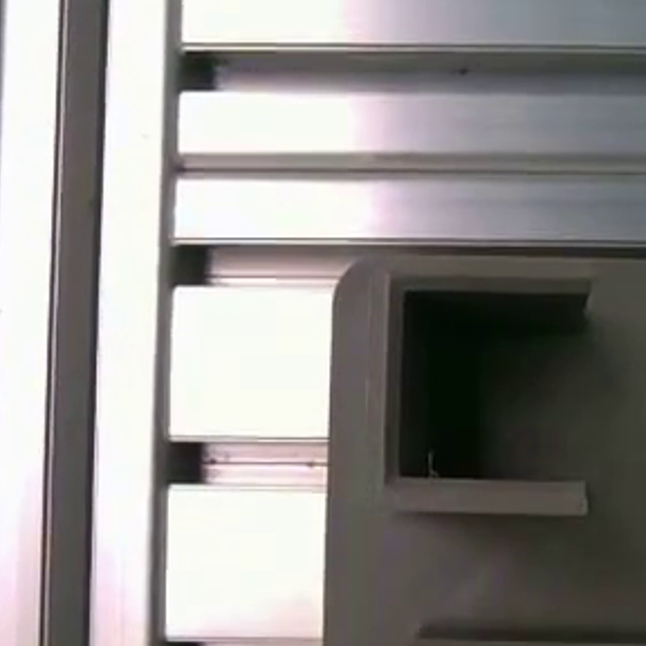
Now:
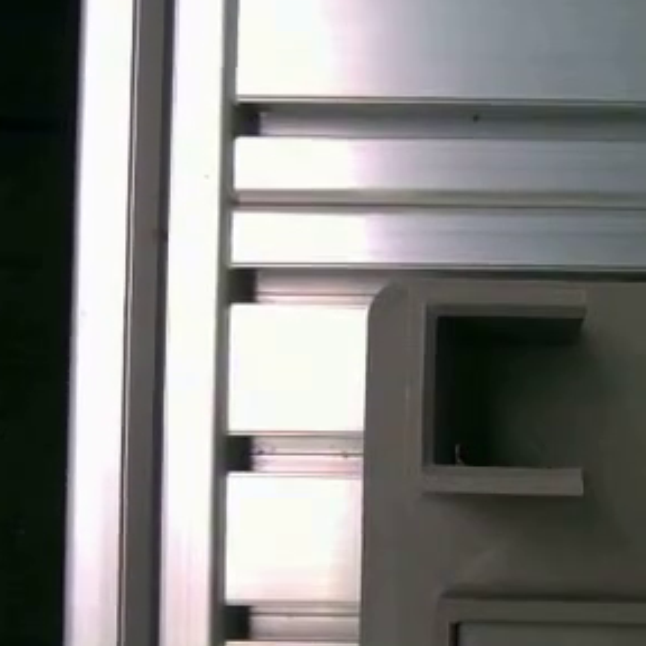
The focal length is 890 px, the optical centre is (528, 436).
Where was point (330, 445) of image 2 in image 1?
[294, 453]
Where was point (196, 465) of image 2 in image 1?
[132, 476]
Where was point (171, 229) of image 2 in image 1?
[105, 200]
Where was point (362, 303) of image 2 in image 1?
[327, 286]
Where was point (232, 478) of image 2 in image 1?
[174, 492]
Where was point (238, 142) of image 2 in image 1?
[184, 97]
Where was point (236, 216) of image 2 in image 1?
[181, 184]
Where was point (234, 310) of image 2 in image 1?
[178, 294]
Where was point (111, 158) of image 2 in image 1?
[35, 116]
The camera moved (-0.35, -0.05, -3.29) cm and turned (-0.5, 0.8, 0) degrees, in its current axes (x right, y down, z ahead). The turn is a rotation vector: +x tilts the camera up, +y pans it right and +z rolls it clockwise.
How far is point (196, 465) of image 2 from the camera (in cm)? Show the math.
Match in image 1: (132, 476)
Lens distortion: small
Without the rotation = (132, 476) rotated by (0.5, -0.8, 0) degrees = (117, 468)
Shift in x = 117 - 196 = -79 px
Pixels from centre = 117 - 528 = -411 px
Depth = (focal length × move right - pixels from centre × move ahead) / shift = (890 × (-0.35) - (-411) × (-3.29)) / (-79) = (-311.5 - 1352.19) / (-79) = -1663.69 / (-79) = 21.1 cm
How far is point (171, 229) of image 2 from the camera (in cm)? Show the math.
Match in image 1: (105, 200)
Lens distortion: small
Without the rotation = (105, 200) rotated by (0.5, -0.8, 0) degrees = (89, 190)
Shift in x = 89 - 171 = -82 px
Pixels from centre = 89 - 528 = -439 px
Depth = (focal length × move right - pixels from centre × move ahead) / shift = (890 × (-0.35) - (-439) × (-3.29)) / (-82) = (-311.5 - 1444.31) / (-82) = -1755.81 / (-82) = 21.4 cm
